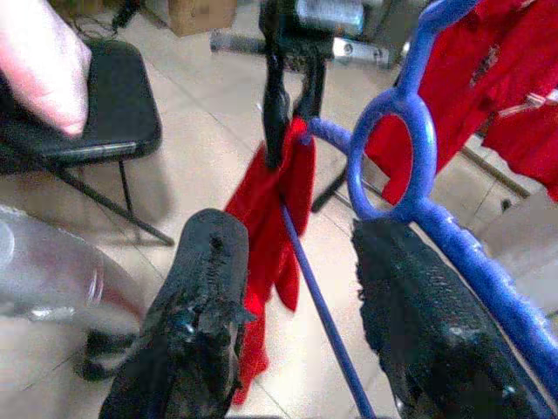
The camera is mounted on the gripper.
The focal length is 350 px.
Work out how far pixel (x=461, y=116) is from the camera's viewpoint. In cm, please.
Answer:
85.7
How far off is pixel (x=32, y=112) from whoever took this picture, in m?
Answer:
0.674
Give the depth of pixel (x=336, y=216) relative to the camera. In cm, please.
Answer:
123.5
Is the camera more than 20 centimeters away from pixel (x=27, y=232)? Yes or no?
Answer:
Yes.
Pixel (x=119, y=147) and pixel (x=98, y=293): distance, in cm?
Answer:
39.6
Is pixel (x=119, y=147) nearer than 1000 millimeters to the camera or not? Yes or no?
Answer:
Yes.
